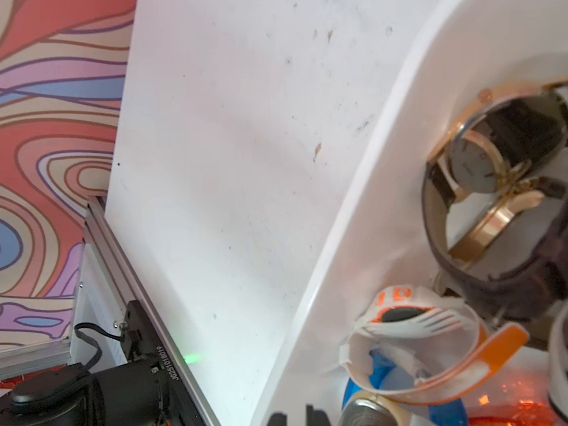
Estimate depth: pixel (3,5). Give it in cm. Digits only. 38.7
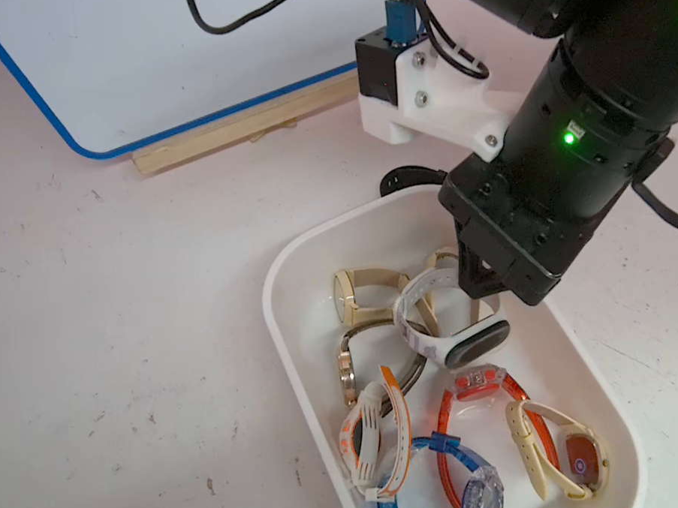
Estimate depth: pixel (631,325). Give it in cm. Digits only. 34.6
